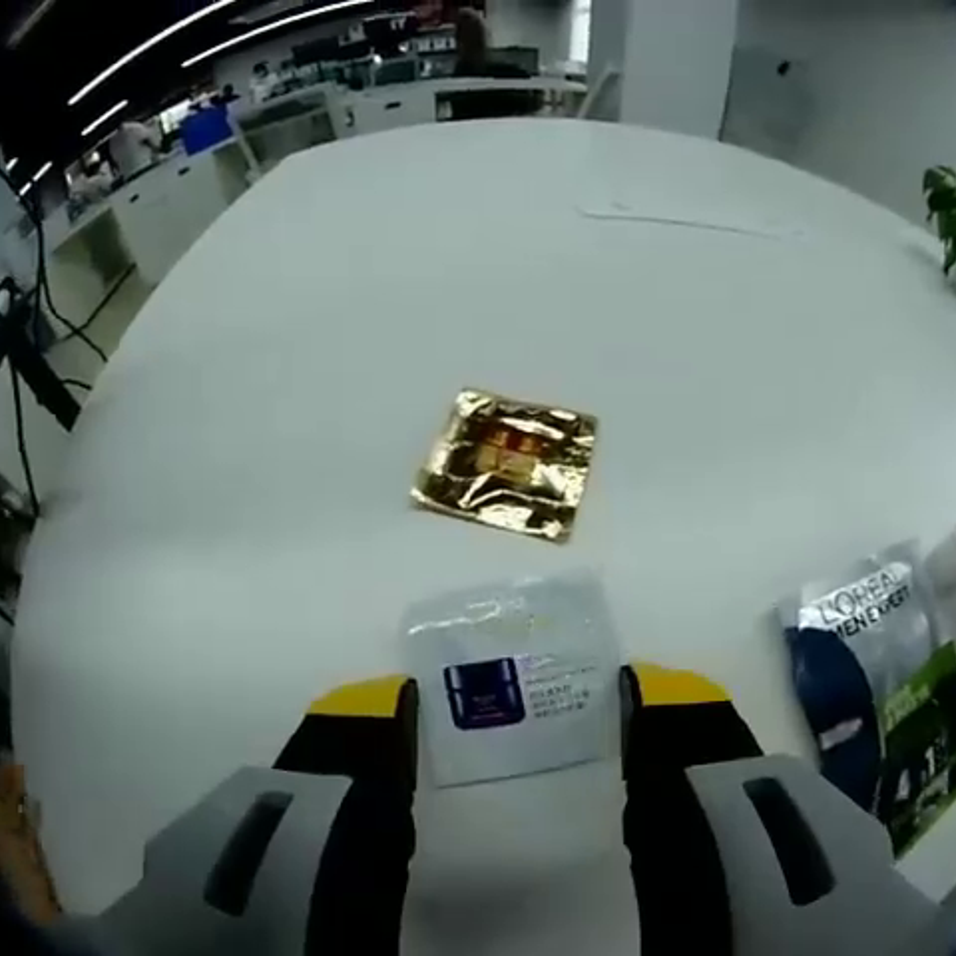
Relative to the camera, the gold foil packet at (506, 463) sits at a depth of 17.5 cm.
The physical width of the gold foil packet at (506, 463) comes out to 6.5 cm.
